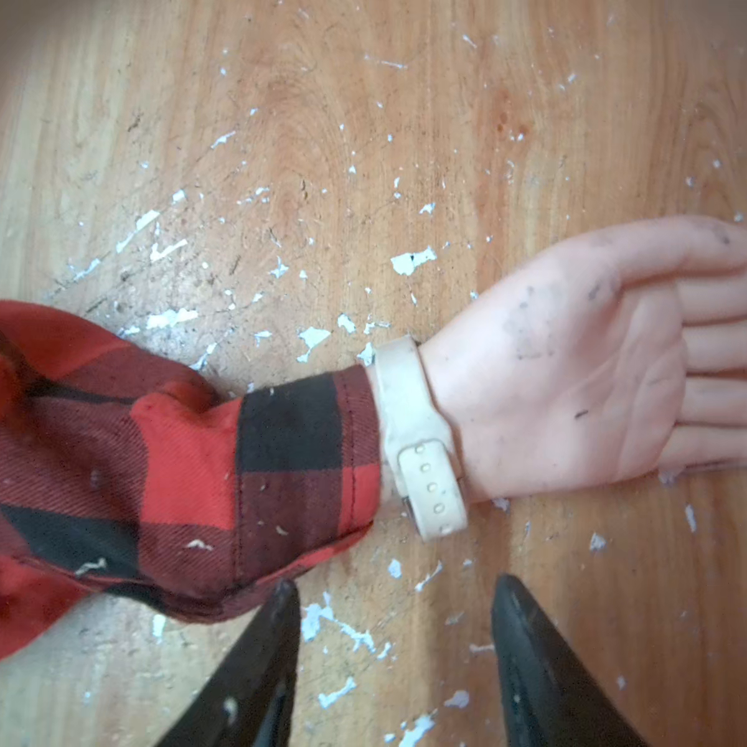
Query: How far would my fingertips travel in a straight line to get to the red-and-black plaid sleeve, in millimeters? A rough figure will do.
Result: 92 millimetres
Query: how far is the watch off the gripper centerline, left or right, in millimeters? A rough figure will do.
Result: Right 5 millimetres
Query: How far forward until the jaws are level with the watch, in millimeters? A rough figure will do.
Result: 43 millimetres
